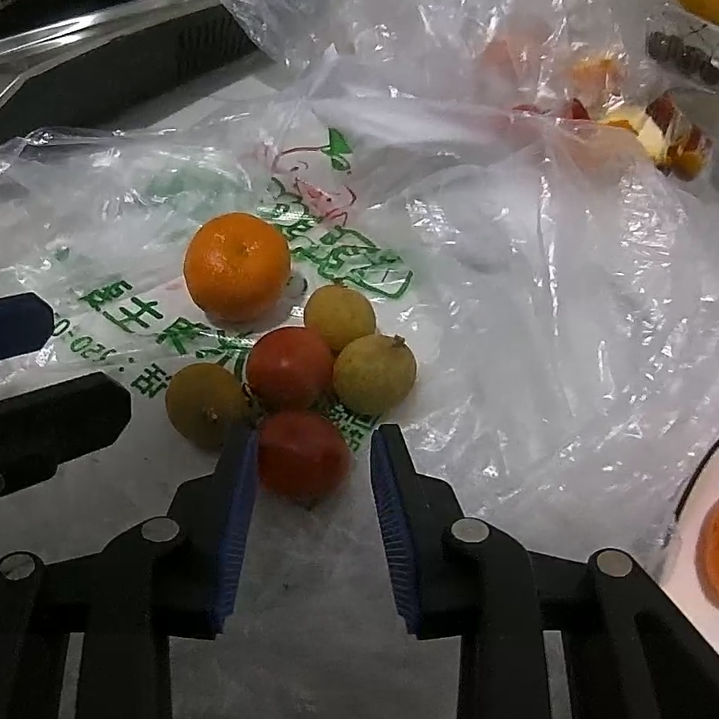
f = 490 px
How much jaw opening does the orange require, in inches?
~1.5 in

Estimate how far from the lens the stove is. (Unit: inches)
~9.6 in

